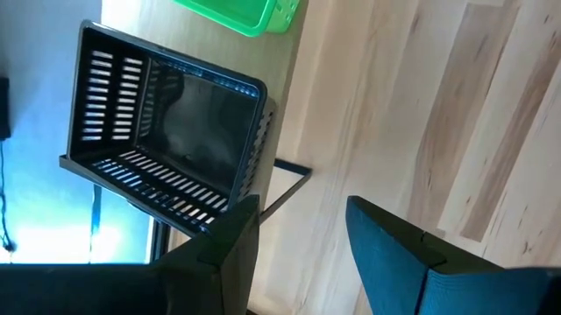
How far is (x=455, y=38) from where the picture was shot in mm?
282

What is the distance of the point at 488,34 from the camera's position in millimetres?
271

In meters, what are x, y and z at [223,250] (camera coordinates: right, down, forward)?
(-0.013, 0.020, 0.064)

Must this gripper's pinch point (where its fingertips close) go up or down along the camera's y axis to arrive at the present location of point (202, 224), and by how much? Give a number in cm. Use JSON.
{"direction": "down", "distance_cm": 2.8}

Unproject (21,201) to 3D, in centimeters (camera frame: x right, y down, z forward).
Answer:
(-187.5, 29.9, 201.6)

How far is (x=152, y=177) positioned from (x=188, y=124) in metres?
0.05

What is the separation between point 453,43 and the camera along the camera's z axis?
28.3cm

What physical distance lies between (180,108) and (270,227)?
0.22 metres

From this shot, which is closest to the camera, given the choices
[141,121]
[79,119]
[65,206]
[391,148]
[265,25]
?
[265,25]

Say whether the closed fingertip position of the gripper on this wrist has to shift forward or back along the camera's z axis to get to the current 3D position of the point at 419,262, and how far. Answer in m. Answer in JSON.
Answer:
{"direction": "back", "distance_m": 0.048}

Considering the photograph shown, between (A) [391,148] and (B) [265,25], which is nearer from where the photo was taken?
(B) [265,25]

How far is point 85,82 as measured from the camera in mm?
212

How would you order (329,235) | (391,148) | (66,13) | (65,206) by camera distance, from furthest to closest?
(65,206)
(66,13)
(329,235)
(391,148)

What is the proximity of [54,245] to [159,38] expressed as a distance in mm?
2364

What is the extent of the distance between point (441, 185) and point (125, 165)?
315 mm

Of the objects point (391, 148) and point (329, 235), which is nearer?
point (391, 148)

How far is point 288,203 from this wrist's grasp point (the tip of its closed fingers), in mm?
273

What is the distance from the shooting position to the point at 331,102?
1.109 feet

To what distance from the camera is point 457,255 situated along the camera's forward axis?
0.06 metres

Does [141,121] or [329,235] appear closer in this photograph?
[141,121]

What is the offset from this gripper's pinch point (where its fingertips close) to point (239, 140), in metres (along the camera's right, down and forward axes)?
(-0.044, -0.035, 0.118)

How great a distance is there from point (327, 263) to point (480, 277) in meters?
0.35

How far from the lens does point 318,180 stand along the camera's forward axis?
0.36 meters

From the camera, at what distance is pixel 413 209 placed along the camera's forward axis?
322 mm

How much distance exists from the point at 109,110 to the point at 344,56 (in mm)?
246

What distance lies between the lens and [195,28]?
226 millimetres

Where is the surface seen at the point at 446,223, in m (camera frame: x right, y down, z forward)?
(0.181, 0.070, 0.311)
